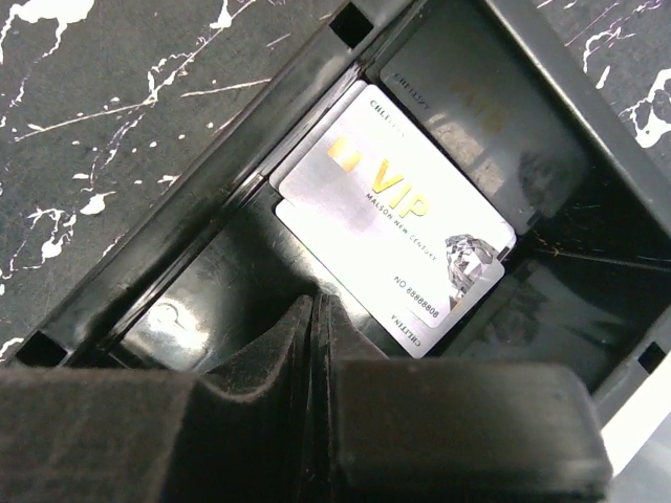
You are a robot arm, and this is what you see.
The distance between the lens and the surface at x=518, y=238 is 17.2 centimeters.
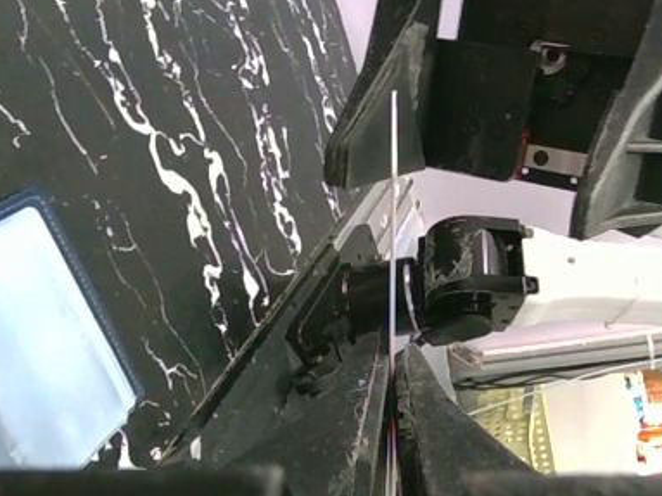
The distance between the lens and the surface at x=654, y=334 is 75.4 centimeters.
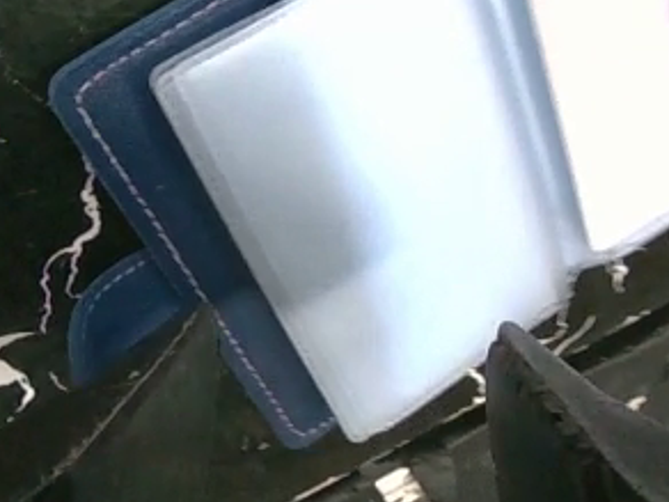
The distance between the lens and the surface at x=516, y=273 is 19.2 centimeters.
